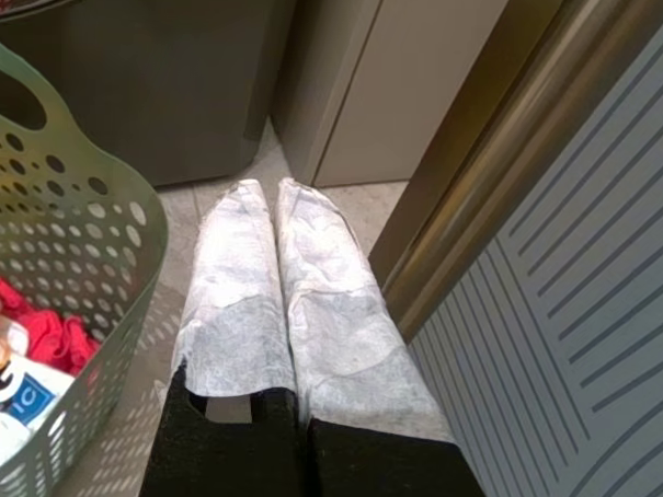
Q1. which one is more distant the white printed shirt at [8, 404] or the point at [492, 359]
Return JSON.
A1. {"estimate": "white printed shirt at [8, 404]"}

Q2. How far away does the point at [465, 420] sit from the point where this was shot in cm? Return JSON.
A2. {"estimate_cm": 43.6}

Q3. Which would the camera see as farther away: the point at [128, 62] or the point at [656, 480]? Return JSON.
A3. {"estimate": "point at [128, 62]"}

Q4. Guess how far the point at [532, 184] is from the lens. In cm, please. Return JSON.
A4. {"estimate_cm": 35.5}

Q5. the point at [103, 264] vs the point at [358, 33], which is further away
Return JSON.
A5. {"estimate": "point at [358, 33]"}

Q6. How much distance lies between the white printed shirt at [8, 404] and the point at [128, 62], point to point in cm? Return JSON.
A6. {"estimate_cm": 34.5}

